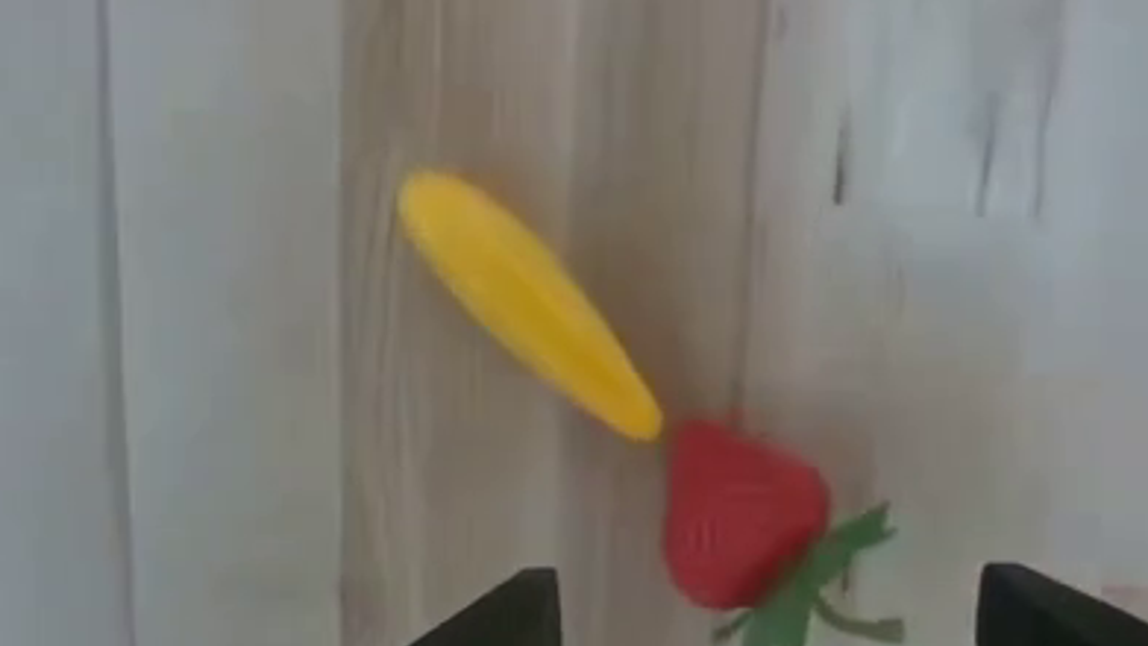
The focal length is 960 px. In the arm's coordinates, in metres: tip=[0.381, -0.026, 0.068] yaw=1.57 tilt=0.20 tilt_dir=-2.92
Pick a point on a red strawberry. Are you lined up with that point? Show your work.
Red strawberry: pixel (747, 518)
Spot straight below the gripper: (754, 490)
Gap right in the image ≈ -0.001 m
Gap up in the image ≈ -0.004 m
Image right, in the arm's axes = (cos(yaw), sin(yaw)) = (cos(1.57), sin(1.57)) = (0.001, 1.000)
Image up, in the arm's axes = (-sin(yaw), cos(yaw)) = (-1.000, 0.001)
Move = gap right × image right + gap up × image up = -0.001 × (0.001, 1.000) + (-0.004) × (-1.000, 0.001) = (0.004, -0.001) m
Target = tip + move = (0.381, -0.026) + (0.004, -0.001) = (0.385, -0.027) m
Length of the move = √(0.004² + (-0.001)²) = 0.004 m
Lined up (within 0.02 m)? 0.004 < 0.02, so yes
